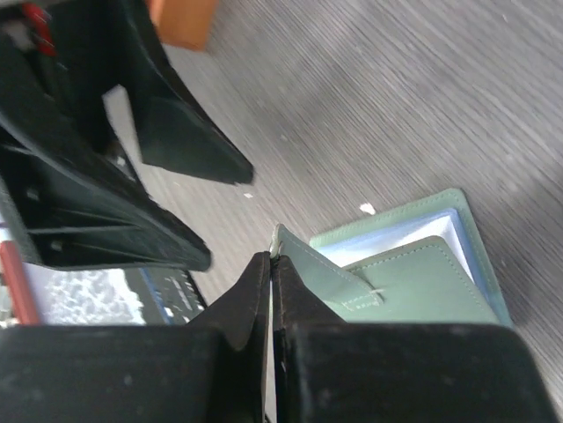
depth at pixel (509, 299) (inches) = 7.6
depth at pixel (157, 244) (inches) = 6.7
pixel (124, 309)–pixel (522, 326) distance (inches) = 16.6
